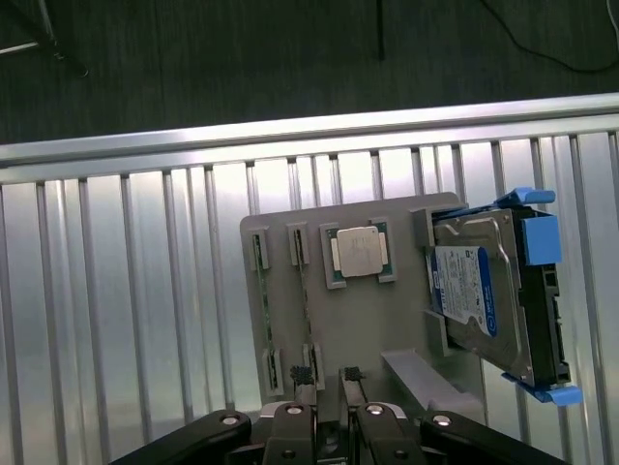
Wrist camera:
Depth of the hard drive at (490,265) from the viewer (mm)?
237 mm
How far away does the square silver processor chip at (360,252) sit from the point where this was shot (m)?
0.342 m
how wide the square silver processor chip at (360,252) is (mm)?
38 mm
